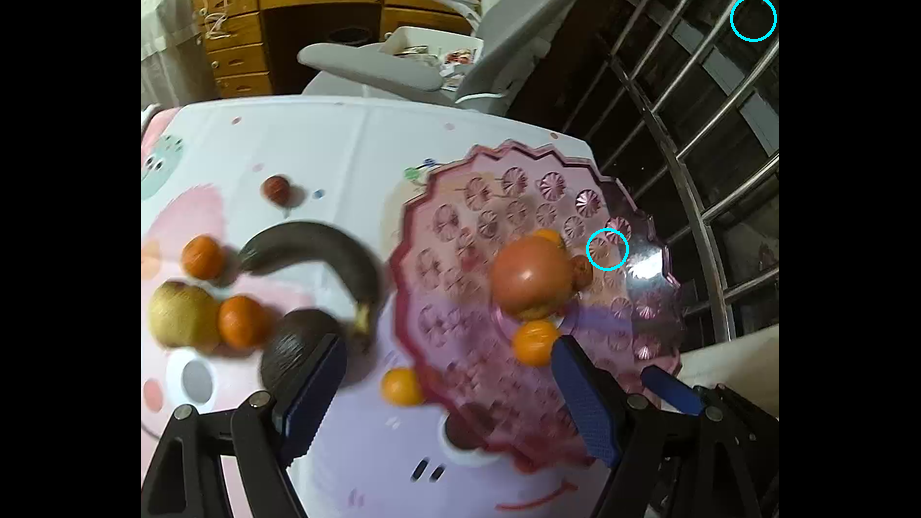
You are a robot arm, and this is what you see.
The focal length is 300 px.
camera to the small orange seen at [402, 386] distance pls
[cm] The camera is 19.5 cm from the small orange seen at [402, 386].
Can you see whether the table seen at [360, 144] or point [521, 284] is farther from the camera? The table seen at [360, 144] is further.
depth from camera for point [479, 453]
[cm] Estimated at 20.9 cm.
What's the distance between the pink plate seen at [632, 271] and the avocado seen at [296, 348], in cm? The distance is about 30.9 cm.
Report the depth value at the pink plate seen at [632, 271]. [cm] 27.5 cm from the camera.
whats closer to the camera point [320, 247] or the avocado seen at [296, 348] Closer: the avocado seen at [296, 348]
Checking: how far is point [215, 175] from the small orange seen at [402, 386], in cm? Around 30.7 cm.
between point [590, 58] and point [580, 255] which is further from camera The farther one is point [590, 58].
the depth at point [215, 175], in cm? I'd estimate 24.8 cm.
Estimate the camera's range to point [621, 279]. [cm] Approximately 28.1 cm.
